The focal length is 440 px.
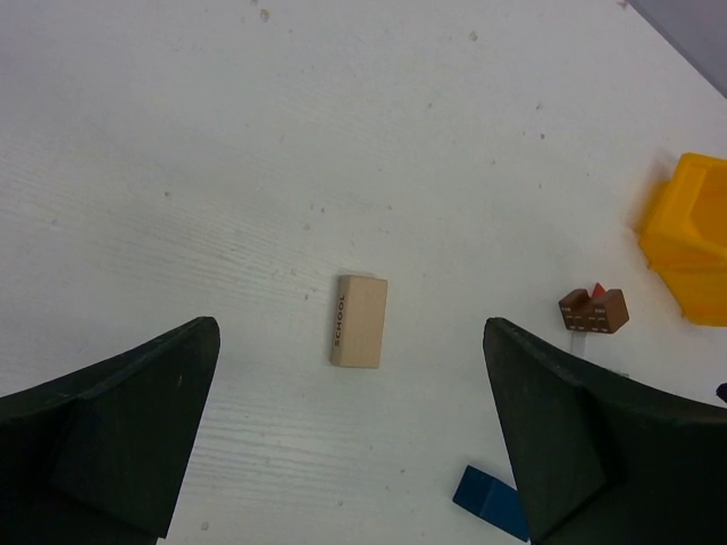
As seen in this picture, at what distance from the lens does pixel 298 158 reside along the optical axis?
0.29 metres

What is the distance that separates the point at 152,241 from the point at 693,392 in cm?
59.8

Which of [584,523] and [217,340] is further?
[217,340]

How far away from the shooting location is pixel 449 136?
1.144ft

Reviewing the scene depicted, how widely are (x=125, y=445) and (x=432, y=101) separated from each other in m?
0.32

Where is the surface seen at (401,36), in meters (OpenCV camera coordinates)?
(0.023, -0.180, 0.331)

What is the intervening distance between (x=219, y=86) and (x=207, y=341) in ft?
0.61

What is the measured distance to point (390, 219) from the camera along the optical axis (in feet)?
1.04

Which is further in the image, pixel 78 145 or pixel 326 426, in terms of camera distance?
pixel 326 426

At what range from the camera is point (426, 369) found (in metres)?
0.33

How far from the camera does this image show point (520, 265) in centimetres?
38.2

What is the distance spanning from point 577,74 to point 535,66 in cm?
6.2

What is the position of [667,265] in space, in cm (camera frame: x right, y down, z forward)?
(31.0, -1.1, 45.7)

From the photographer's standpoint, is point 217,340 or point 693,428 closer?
point 693,428

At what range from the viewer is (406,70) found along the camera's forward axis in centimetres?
33.1

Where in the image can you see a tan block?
(359, 321)

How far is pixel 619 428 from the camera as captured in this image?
7.0 cm

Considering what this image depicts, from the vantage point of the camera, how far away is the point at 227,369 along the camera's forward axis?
0.26 metres
